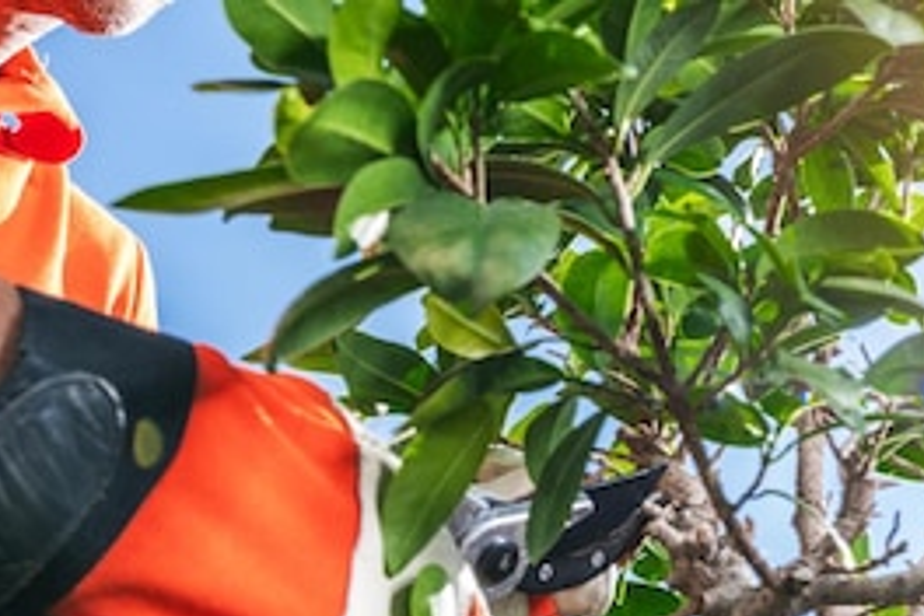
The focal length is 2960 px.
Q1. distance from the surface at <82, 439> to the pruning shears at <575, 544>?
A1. 0.30 m

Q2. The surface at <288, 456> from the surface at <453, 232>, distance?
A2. 0.16 m

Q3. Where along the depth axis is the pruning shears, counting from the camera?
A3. 1.37 m

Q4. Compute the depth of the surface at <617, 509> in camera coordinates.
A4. 1.37 m

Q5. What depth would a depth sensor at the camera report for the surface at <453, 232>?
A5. 1.08 m

